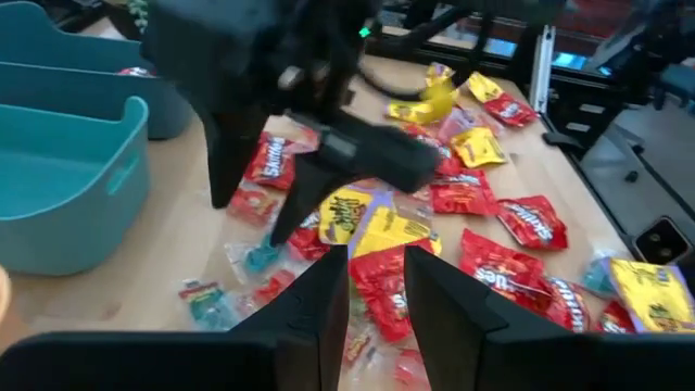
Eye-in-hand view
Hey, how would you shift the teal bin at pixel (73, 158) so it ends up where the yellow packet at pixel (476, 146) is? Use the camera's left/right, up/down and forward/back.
right by 16.2 in; up by 1.2 in; forward by 5.0 in
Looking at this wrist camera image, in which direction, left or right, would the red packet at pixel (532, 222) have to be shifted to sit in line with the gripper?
left
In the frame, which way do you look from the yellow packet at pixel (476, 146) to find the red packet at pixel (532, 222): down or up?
down
